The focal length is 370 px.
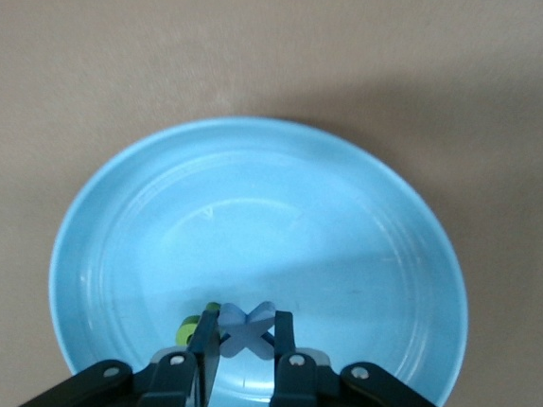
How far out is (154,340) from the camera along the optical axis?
0.681ft

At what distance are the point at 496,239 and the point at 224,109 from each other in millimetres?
144

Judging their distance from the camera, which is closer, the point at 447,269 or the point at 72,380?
the point at 72,380

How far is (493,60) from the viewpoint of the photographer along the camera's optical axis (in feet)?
0.511

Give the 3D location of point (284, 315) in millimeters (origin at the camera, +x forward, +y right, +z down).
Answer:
(155, 5, 48)

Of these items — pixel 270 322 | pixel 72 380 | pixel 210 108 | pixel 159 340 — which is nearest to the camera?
pixel 72 380

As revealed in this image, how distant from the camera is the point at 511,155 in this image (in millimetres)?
165

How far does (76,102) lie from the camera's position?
0.180 meters

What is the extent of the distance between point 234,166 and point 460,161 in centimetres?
10.4

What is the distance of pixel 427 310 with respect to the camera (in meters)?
0.174

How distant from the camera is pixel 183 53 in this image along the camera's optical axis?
16.9 cm

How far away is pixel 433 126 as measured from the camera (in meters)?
0.165

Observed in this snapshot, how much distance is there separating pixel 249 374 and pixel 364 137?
14.4 cm

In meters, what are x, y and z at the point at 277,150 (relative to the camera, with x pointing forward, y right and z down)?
(0.164, 0.003, -0.023)

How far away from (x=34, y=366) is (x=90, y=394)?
0.171 meters

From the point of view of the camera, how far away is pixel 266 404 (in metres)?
0.209

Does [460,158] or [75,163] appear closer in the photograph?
[460,158]

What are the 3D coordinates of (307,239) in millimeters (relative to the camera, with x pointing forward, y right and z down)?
(183, 18, 18)

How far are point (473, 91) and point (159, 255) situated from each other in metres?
0.169

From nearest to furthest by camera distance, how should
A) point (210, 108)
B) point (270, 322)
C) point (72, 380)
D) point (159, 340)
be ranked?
point (72, 380)
point (270, 322)
point (210, 108)
point (159, 340)

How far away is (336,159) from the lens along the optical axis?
0.155 metres

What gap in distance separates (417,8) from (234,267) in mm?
145
